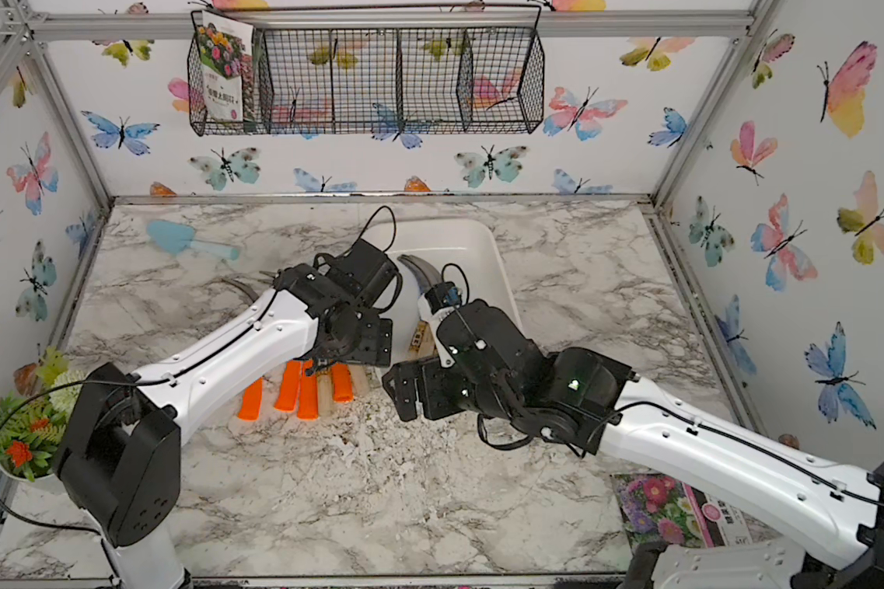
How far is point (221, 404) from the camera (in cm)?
52.1
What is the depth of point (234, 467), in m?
0.88
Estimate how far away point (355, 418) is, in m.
0.93
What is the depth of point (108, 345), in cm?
101.5
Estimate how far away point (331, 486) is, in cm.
86.4
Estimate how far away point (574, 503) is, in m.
0.85
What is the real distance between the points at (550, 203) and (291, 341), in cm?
84.4
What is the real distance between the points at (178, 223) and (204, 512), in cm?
58.0
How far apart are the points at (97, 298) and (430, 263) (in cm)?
62.2
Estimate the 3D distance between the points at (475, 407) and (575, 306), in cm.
53.1
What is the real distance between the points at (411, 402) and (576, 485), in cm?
37.6
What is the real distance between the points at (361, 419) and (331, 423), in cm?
4.7
